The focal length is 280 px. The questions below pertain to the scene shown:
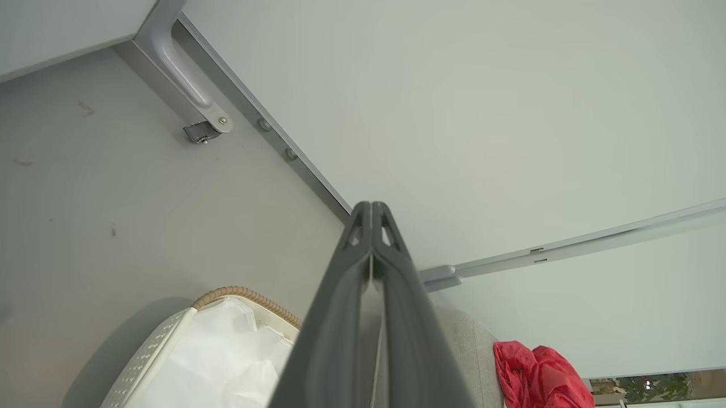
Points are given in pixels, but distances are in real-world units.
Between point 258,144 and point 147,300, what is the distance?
1.363 feet

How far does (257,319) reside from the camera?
41.0 centimetres

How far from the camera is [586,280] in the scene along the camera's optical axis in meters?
0.831

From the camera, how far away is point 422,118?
1.930 ft

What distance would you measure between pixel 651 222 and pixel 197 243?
3.417ft

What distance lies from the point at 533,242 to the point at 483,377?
41.7 centimetres

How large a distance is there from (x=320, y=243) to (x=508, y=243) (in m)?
0.537

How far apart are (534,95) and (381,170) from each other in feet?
1.168

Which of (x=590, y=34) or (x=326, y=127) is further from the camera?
(x=326, y=127)

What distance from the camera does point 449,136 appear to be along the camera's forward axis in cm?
60.4

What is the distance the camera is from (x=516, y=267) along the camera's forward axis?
2.774 feet

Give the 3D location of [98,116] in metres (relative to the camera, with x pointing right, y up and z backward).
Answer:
(-0.432, 0.125, -0.423)

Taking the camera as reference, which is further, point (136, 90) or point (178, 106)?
point (178, 106)

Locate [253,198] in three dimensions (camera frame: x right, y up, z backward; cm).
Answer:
(-25.3, -1.1, -62.7)

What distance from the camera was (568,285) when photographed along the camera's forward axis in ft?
2.819

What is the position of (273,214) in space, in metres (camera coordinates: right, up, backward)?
(-0.218, -0.049, -0.656)

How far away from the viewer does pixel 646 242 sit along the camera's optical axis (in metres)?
0.703

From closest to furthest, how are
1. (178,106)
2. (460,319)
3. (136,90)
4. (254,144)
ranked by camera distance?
(136,90), (178,106), (460,319), (254,144)

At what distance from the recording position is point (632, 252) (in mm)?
730

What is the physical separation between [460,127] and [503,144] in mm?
103

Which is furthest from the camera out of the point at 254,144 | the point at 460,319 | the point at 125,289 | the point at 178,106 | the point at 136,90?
the point at 254,144

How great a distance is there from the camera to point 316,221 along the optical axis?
774 mm

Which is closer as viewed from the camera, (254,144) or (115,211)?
(115,211)
